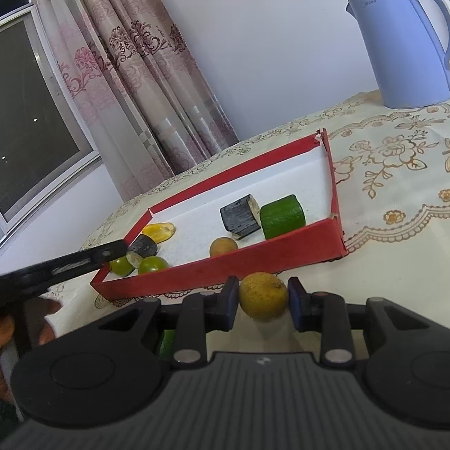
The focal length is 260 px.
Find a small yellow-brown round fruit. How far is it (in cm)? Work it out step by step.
Pixel: (263, 296)
Edges: (263, 272), (263, 321)
Span in the image = 321 - 272 = 49 px
Real span ~ 2.5 cm
Depth = focal length * real span / span in the image = 260 * 2.5 / 49 = 13.3 cm
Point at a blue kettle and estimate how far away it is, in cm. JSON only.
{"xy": [410, 61], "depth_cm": 31.3}
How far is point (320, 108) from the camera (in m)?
1.076
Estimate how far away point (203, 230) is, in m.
0.318
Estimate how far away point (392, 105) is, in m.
0.389
